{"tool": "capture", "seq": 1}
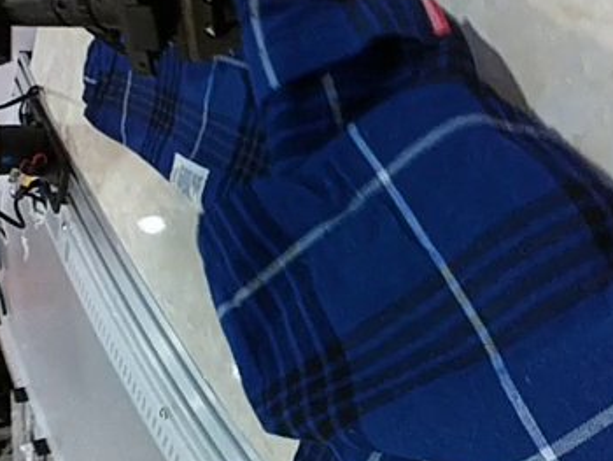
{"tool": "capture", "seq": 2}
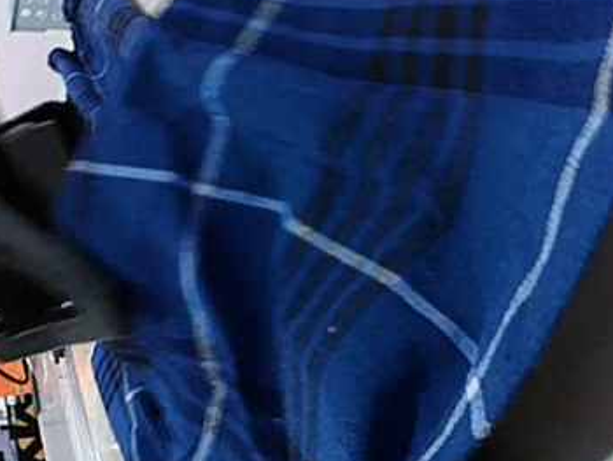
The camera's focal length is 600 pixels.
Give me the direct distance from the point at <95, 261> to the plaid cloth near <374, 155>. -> 83 mm
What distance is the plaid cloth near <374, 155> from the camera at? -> 128 mm
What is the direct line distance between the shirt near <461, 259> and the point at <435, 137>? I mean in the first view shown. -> 42 mm
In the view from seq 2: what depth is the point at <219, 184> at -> 153 mm
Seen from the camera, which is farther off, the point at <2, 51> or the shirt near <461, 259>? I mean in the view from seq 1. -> the point at <2, 51>
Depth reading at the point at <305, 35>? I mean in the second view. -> 146 mm
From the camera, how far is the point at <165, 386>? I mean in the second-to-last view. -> 500 mm
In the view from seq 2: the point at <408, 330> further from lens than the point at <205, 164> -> no
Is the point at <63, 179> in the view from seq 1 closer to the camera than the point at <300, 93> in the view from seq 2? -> no
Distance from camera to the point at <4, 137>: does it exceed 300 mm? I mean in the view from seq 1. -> yes
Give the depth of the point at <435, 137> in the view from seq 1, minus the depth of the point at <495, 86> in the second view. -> 80 mm
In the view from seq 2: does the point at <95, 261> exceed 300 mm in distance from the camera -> no
